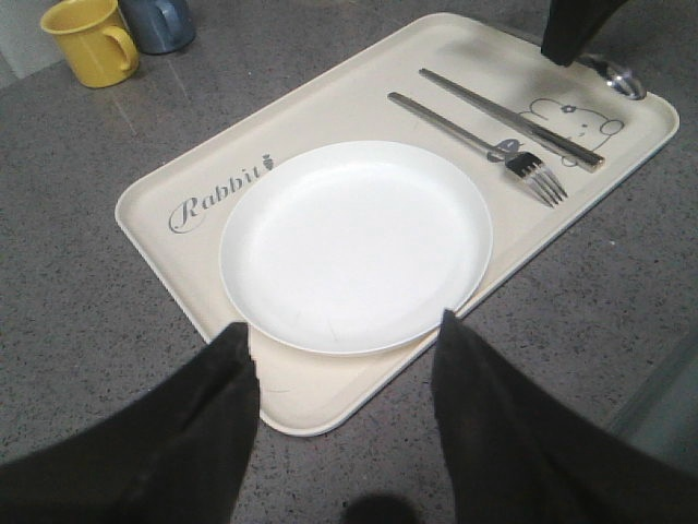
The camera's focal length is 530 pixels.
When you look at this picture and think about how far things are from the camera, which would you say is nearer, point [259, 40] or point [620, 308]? Point [620, 308]
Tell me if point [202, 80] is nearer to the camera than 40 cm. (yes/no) No
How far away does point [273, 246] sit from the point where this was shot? 38.4 cm
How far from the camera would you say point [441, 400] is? 11.6 cm
